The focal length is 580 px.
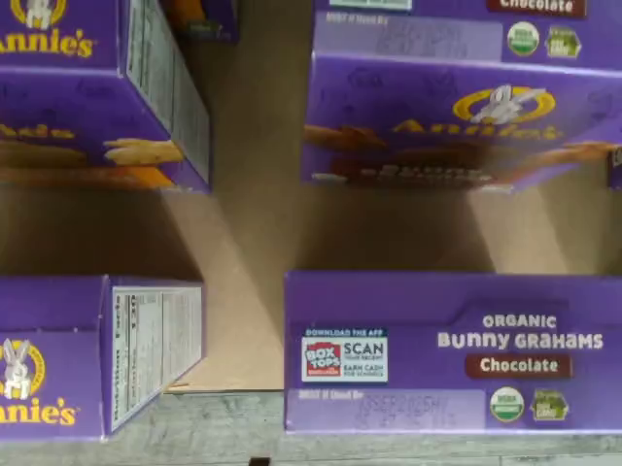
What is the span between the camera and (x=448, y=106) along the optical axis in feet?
0.692

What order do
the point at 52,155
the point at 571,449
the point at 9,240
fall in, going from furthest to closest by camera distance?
the point at 571,449 → the point at 9,240 → the point at 52,155

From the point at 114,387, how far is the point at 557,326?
0.130m

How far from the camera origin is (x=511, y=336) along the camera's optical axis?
0.559 feet

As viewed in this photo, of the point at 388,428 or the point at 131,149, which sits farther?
the point at 131,149

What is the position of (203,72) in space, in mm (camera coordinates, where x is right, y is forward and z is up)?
(-73, 371, 108)

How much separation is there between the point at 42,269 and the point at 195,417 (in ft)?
0.501

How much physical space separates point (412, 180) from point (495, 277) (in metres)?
0.170

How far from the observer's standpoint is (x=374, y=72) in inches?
7.37

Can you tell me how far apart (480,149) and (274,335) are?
0.175 metres

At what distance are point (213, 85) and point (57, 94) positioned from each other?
0.191 metres

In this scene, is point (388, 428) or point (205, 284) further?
point (205, 284)

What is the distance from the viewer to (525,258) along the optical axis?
37.7cm

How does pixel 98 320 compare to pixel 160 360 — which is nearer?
pixel 98 320

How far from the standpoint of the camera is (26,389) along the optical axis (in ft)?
0.534

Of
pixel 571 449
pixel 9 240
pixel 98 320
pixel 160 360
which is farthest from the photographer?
pixel 571 449

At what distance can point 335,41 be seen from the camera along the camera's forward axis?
0.179 m

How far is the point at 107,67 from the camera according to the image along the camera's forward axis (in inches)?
6.83

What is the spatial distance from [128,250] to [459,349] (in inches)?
9.89

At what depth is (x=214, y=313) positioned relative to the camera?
1.198ft

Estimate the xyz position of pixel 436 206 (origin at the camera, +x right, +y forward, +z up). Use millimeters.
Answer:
(75, 375, 24)

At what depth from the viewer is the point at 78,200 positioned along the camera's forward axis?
1.185 ft

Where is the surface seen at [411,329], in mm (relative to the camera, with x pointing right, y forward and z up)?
(27, 169, -25)
